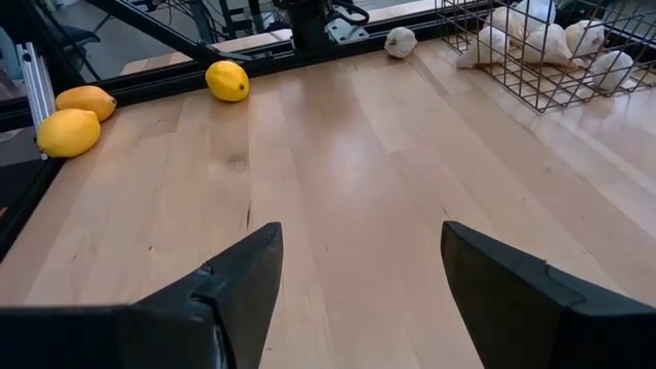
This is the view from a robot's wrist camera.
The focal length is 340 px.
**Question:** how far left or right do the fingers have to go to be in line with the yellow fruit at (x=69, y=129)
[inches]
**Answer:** 12.3 inches to the left

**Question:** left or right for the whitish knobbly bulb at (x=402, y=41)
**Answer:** right

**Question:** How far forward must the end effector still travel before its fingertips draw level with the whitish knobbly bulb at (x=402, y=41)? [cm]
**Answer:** roughly 41.1 centimeters

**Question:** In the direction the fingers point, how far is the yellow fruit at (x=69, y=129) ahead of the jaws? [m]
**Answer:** roughly 0.287 meters

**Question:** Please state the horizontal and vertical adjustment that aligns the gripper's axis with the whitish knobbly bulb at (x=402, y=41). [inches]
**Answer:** 3.7 inches to the right, then 3.1 inches up

